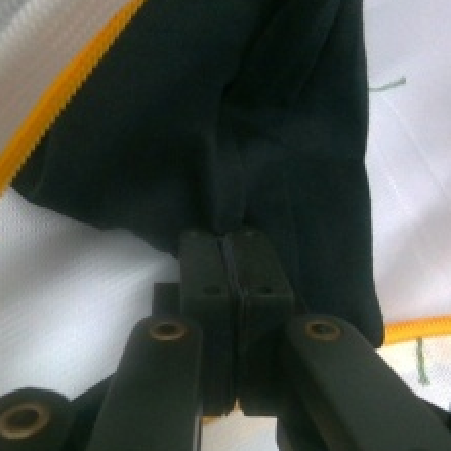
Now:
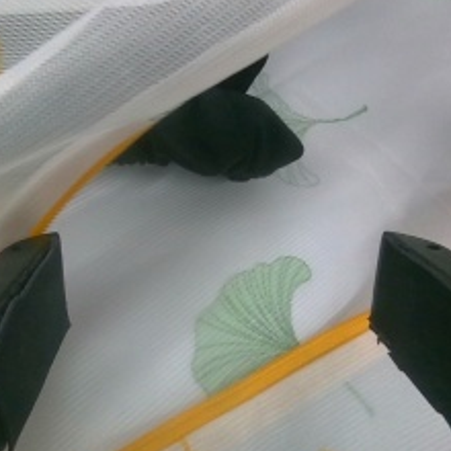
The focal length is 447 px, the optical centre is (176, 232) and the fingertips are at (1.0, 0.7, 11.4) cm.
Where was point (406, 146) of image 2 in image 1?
[435, 136]
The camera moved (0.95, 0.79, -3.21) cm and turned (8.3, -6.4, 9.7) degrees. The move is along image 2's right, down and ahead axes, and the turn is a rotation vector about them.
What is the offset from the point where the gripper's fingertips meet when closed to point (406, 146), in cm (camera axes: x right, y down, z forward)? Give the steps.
In image 1: (435, 136)
Lens distortion: small
Corrected for the turn = (435, 136) rotated by (-8.3, 6.4, -9.7) degrees = (482, 149)
Disparity in x = 482 − 406 = 76 px
Pixels from centre = 482 − 176 = 306 px
Depth = (focal length × move right − pixels from centre × move ahead) ÷ disparity = (447 × 0.95 − 306 × (-3.21)) ÷ 76 = (424.65 − (-982.26)) ÷ 76 = 1406.91 ÷ 76 = 18.5 cm
Right of the camera = (x − centre x) × depth ÷ focal length = (406 − 176) × 18.5 ÷ 447 = 9.5 cm
Down from the camera = (y − centre y) × depth ÷ focal length = (146 − 232) × 18.5 ÷ 447 = -3.6 cm
From the fingertips = (right, down, depth) − fingertips = (9.5, -3.6, 18.5) − (1.0, 0.7, 11.4) = (8.5, -4.3, 7.1) cm
Between the fingers? no
